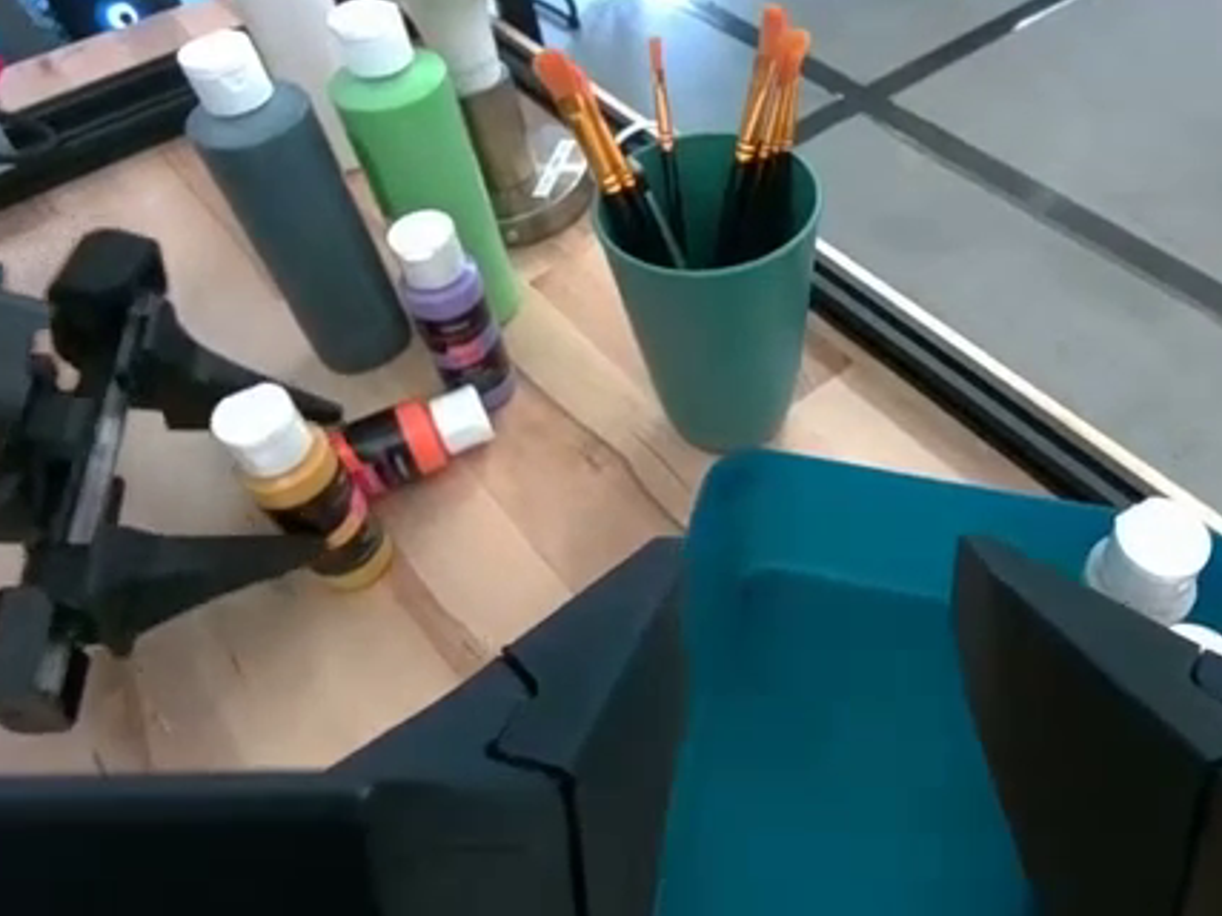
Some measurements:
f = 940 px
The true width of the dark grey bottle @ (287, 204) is 2 inches.
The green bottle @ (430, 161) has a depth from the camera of 16 inches.
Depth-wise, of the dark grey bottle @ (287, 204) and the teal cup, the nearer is the teal cup.
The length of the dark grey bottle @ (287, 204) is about 6 inches.
